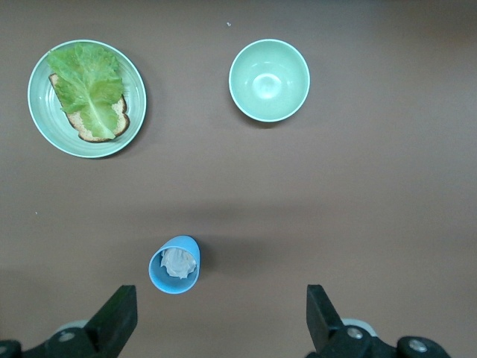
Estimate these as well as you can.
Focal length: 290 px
Query: how far r the fingers from the outermost cup at 168,283
(A) 36.5 inches (B) 13.9 inches (C) 22.6 inches (D) 59.1 inches
Result: (B) 13.9 inches
Query: how far r the fingers from the green bowl at 269,77
(A) 9.1 inches (B) 17.1 inches (C) 32.3 inches (D) 4.8 inches
Result: (B) 17.1 inches
